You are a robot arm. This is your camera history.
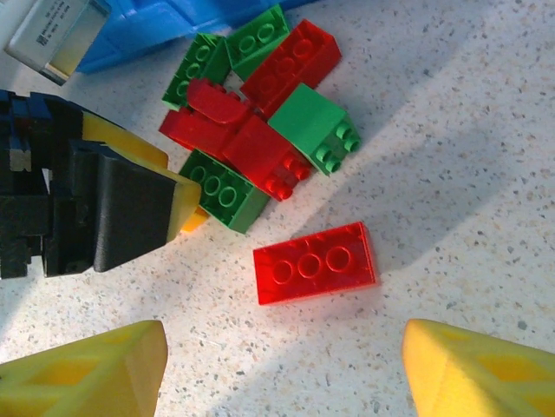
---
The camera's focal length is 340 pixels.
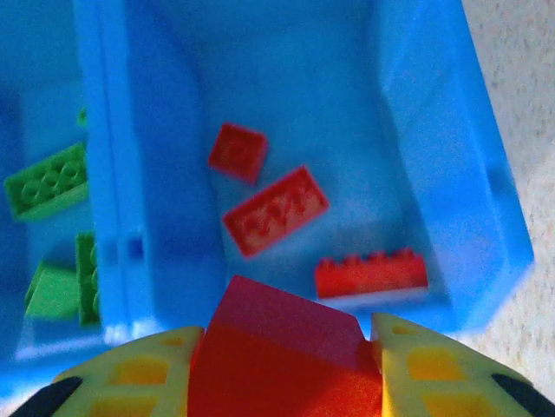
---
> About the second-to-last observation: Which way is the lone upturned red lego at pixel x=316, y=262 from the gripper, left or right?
Right
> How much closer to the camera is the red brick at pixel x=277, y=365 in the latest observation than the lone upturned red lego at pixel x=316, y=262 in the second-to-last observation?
11.3cm
